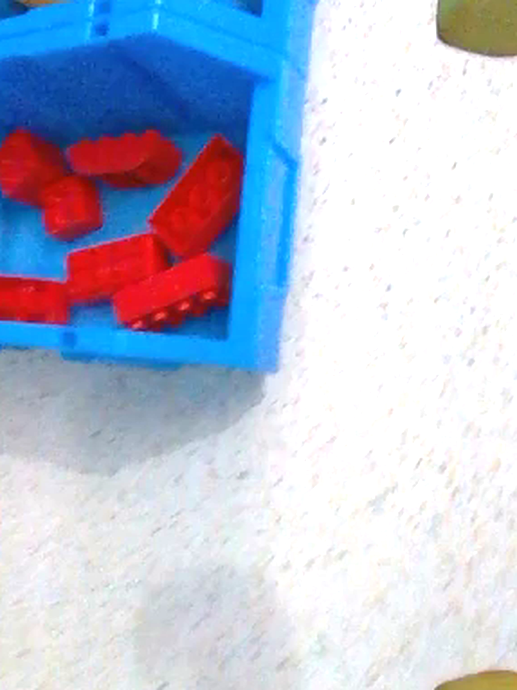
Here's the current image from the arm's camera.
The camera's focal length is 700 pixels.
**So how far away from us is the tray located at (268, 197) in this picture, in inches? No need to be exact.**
14

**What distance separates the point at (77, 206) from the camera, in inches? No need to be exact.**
17

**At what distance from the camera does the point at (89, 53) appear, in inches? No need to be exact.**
13

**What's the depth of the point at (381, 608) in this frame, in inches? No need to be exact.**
14

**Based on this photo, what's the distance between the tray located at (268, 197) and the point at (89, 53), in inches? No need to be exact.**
4

